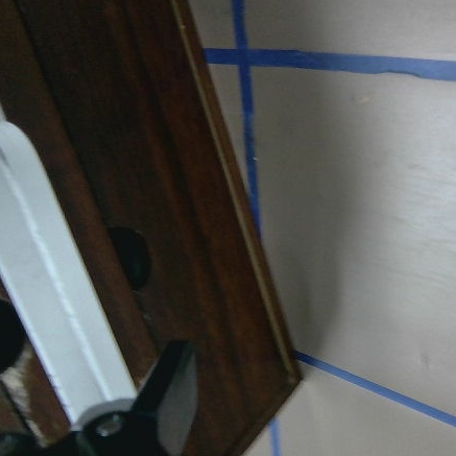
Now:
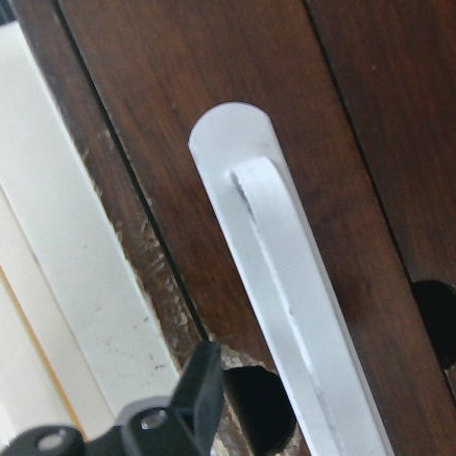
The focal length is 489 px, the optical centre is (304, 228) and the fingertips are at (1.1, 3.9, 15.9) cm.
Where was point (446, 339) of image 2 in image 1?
[135, 269]
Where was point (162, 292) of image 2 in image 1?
out of view
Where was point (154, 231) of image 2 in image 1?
out of view
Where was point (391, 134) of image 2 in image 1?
[89, 120]
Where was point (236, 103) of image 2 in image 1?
out of view
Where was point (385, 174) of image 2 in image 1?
[86, 149]
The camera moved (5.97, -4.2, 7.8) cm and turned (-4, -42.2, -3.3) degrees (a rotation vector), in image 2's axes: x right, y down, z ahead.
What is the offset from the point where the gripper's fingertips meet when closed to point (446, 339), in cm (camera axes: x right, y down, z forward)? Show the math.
Match in image 1: (135, 269)
Lens distortion: small
With the camera's turn undone = (135, 269) rotated by (4, 42.2, 3.3) degrees = (512, 235)
Shift in y = 235 - 339 = -104 px
Pixels from centre = 235 - 228 = 7 px
Depth = (focal length * move down - pixels from centre * move ahead) / shift = (489 * (-4.2) - 7 * 7.8) / (-104) = (-2053.8 - 54.6) / (-104) = -2108.4 / (-104) = 20.3 cm
Right of the camera = (x - centre x) * depth / focal length = (446 - 304) * 20.3 / 489 = 5.9 cm
Down from the camera = (y - centre y) * depth / focal length = (339 - 228) * 20.3 / 489 = 4.6 cm
From the fingertips = (right, down, depth) - fingertips = (5.9, 4.6, 20.3) - (1.1, 3.9, 15.9) = (4.8, 0.7, 4.4) cm
Between the fingers? no
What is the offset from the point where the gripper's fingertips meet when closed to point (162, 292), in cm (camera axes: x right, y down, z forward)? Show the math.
Match in image 1: out of view, so can't triangulate
Depth ~ 17.4 cm
Right of the camera = (x - centre x) * depth / focal length = (162 - 304) * 17.4 / 489 = -5.1 cm
Down from the camera = (y - centre y) * depth / focal length = (292 - 228) * 17.4 / 489 = 2.3 cm
From the fingertips = (right, down, depth) - fingertips = (-5.1, 2.3, 17.4) - (1.1, 3.9, 15.9) = (-6.2, -1.6, 1.5) cm
Between the fingers? no
